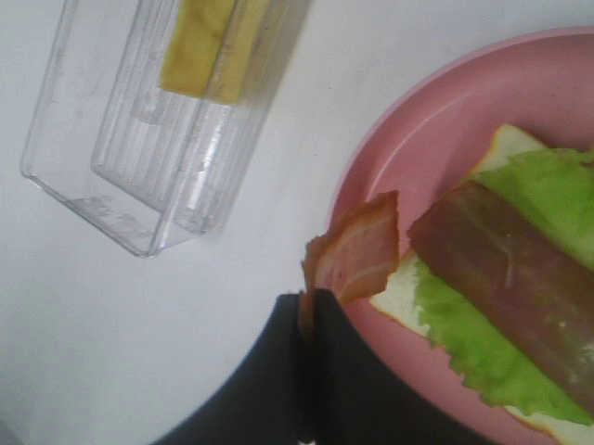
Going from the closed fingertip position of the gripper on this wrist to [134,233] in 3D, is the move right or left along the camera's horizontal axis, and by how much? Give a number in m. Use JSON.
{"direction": "left", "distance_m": 0.102}

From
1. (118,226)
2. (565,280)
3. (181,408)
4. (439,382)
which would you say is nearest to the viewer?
(565,280)

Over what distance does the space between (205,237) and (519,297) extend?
196mm

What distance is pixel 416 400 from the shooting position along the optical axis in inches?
2.80

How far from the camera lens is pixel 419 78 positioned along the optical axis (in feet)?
0.813

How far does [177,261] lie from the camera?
327 millimetres

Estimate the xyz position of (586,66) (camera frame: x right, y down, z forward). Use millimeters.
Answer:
(123, -60, 200)

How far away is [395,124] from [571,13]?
93mm

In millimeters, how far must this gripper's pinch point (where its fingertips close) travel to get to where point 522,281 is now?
124

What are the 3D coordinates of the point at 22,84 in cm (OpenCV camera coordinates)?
(-23.1, -10.2, 39.4)

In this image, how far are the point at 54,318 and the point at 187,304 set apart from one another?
0.141 m

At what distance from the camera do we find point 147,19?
1.072 feet

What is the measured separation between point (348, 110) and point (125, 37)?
0.180m

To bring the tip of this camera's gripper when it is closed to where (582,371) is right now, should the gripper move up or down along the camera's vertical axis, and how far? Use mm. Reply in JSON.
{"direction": "down", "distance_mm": 37}

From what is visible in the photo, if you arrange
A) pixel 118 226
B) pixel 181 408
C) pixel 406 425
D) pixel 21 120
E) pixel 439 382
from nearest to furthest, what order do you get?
1. pixel 406 425
2. pixel 439 382
3. pixel 118 226
4. pixel 181 408
5. pixel 21 120

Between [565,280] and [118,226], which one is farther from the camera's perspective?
[118,226]

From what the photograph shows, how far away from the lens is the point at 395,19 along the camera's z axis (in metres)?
0.251

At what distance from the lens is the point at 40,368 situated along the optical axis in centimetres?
39.9

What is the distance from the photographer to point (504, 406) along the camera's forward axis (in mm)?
213

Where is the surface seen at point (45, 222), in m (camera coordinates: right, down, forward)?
(-0.209, 0.014, 0.389)

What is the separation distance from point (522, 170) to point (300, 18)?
0.155 m

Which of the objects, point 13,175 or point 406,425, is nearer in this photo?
point 406,425

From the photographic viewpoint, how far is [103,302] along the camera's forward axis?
1.188ft

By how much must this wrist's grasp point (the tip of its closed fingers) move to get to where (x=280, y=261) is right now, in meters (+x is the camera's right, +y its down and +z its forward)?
(-0.011, 0.004, 0.170)

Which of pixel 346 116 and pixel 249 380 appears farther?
pixel 346 116

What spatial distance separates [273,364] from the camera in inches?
3.27

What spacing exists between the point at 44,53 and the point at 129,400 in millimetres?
284
